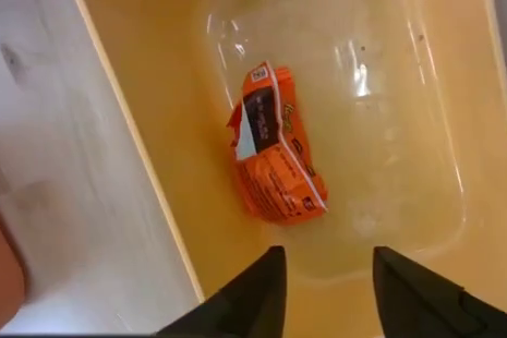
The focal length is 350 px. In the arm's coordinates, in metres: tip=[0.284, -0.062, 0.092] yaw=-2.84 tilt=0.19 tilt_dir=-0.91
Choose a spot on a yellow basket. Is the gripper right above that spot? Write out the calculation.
Yellow basket: at (193, 174)
Going straight down, the gripper lands at: (328, 211)
Offset right in the picture ≈ -0.058 m
Offset up in the picture ≈ 0.022 m
Picture right, in the arm's axes = (cos(yaw), sin(yaw)) = (cos(-2.84), sin(-2.84)) = (-0.955, -0.297)
Picture up, in the arm's axes = (-sin(yaw), cos(yaw)) = (0.297, -0.955)
Move = offset right * picture right + offset up * picture up = -0.058 * (-0.955, -0.297) + 0.022 * (0.297, -0.955) = (0.062, -0.004) m
New position = tip + move = (0.284, -0.062) + (0.062, -0.004) = (0.346, -0.066) m
Distance to move = sqrt(0.062^2 + (-0.004)^2) = 0.062 m
Lined up (within 0.02 m)? 0.062 >= 0.02, so no
